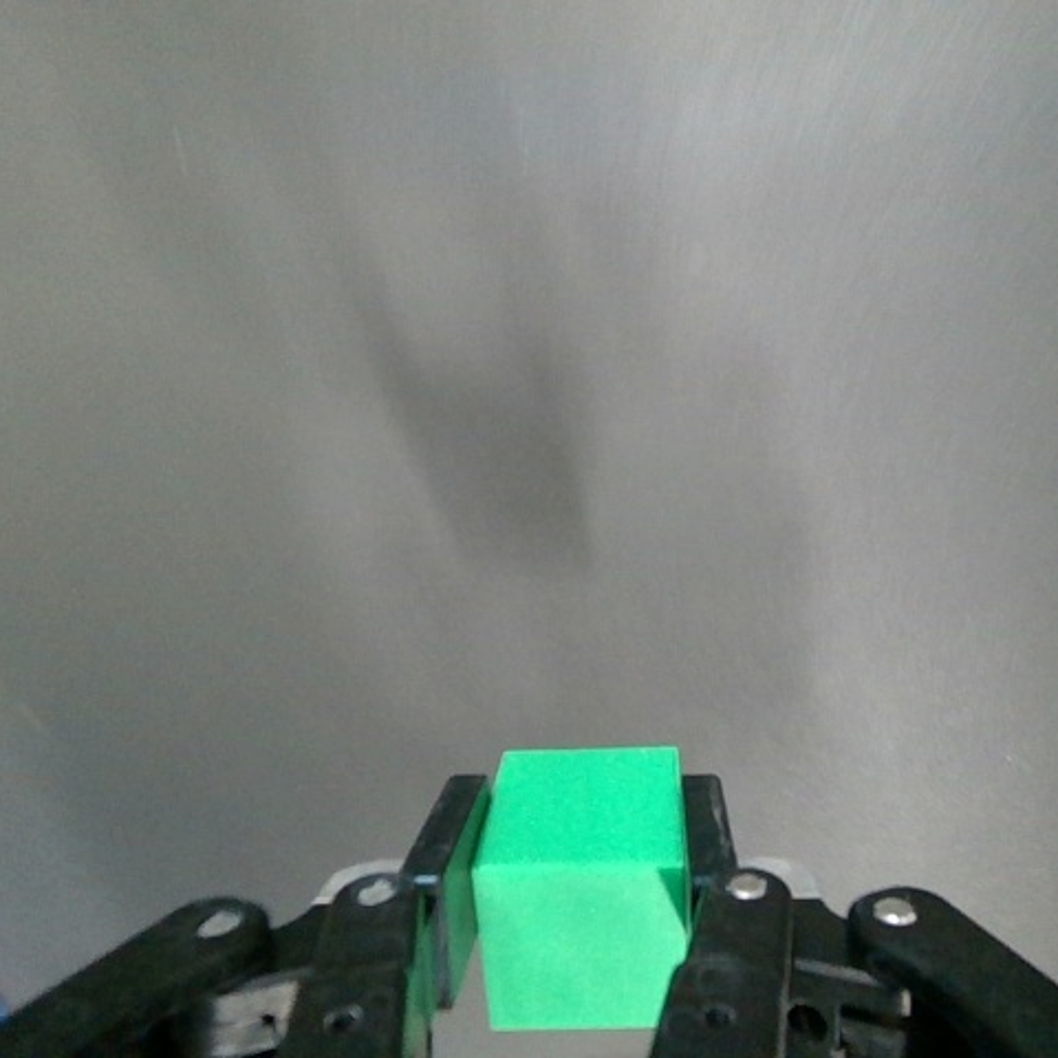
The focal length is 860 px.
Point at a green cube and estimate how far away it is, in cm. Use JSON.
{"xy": [580, 876], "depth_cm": 12.9}
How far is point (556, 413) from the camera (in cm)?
22.6
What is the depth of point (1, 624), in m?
0.257
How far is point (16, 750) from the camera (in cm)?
27.1
